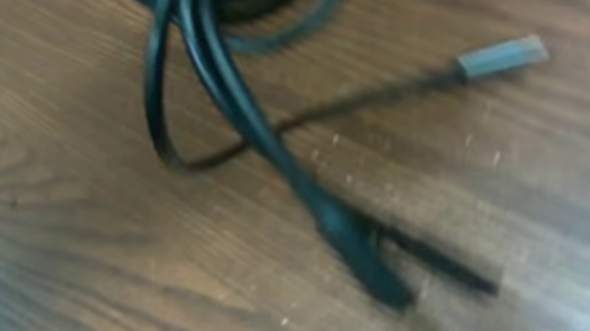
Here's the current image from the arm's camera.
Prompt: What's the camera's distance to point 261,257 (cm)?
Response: 28.3cm

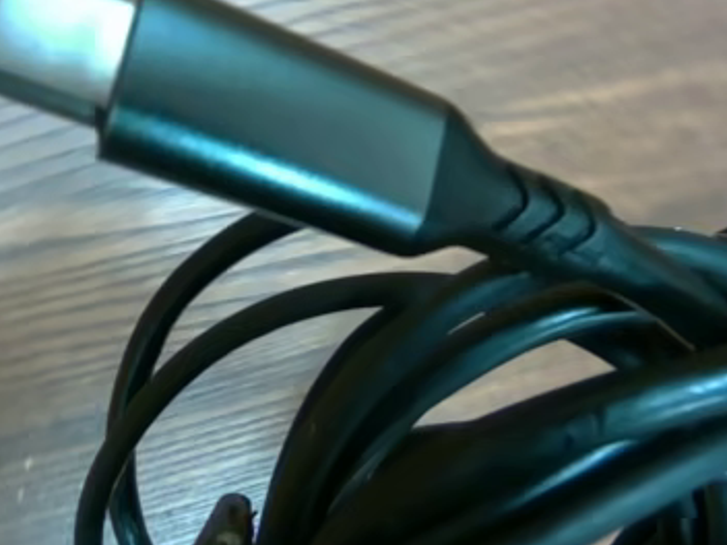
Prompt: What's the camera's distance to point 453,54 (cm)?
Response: 26.2cm

